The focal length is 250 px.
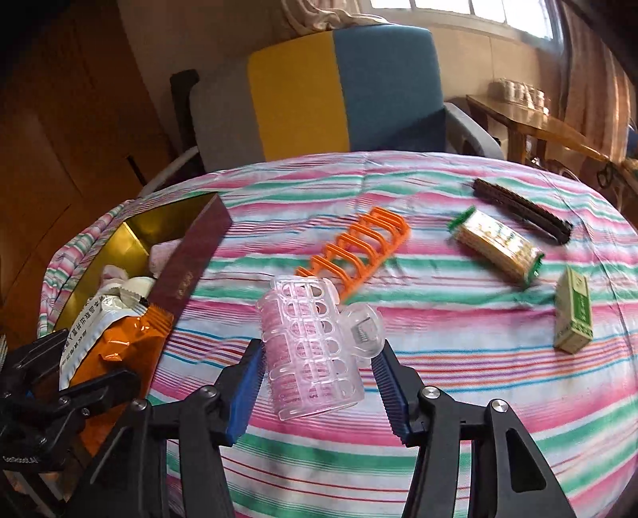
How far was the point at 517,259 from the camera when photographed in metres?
0.175

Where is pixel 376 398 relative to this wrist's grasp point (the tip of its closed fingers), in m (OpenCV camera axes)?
(0.038, 0.043, 0.019)

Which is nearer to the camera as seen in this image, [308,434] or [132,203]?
[308,434]

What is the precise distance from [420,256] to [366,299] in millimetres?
75

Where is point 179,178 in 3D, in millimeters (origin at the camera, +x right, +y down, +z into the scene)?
(-809, -593, 1172)

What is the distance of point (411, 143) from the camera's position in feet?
2.496

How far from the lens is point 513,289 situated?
174mm

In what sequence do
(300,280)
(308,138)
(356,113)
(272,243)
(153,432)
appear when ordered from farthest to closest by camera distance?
(308,138), (356,113), (272,243), (300,280), (153,432)

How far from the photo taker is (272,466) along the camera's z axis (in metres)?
0.127

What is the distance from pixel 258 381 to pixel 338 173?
1.132 ft

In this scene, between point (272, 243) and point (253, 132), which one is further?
point (253, 132)

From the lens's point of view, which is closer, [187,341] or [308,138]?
[187,341]

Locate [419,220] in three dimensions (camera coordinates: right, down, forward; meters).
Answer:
(0.116, -0.068, 0.258)

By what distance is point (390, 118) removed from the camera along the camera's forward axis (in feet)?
2.361

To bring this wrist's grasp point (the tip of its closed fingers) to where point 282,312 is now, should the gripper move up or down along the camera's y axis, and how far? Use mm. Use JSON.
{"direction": "up", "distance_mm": 22}

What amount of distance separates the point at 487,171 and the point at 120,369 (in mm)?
488

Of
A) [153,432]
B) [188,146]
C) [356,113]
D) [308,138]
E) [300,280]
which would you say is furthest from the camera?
[188,146]

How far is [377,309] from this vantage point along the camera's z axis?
0.195 metres

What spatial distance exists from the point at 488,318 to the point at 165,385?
0.956 feet

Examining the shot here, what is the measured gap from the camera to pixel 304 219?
300 millimetres

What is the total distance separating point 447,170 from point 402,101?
1.948 feet

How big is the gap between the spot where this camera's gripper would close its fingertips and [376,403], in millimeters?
61

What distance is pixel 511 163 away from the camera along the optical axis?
31.0 centimetres

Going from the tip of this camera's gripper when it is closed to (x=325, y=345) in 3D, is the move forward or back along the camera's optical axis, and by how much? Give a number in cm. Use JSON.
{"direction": "back", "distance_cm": 2.7}

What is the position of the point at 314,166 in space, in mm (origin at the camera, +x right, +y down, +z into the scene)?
(-7, -196, 392)

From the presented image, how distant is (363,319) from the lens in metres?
0.109

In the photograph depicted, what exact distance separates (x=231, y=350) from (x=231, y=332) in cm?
2.0
